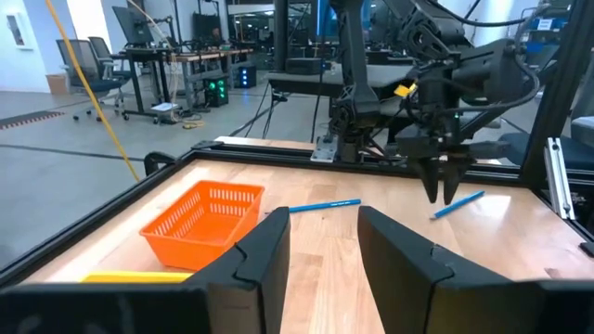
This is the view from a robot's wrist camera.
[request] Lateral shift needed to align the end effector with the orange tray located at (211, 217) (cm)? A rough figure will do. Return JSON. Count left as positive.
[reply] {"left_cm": 15}
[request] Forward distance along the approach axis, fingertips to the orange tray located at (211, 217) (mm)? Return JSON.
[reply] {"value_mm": 331}
